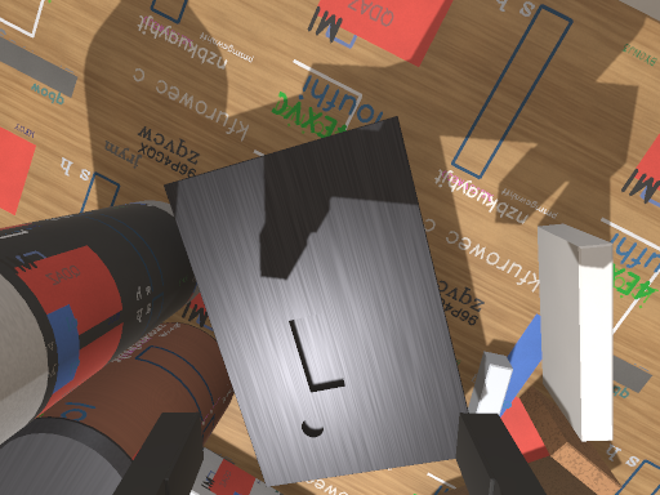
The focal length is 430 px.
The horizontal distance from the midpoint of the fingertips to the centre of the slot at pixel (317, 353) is 0.016 m.
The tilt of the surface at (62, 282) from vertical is 0°.
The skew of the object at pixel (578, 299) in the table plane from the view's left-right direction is 83°.
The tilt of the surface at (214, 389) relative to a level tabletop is 90°.
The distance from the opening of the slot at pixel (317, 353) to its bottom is 0.005 m.
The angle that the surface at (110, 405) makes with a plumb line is 0°.
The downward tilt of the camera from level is 76°.
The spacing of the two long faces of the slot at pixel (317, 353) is 0.018 m.
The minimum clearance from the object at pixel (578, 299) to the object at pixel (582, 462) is 0.005 m.
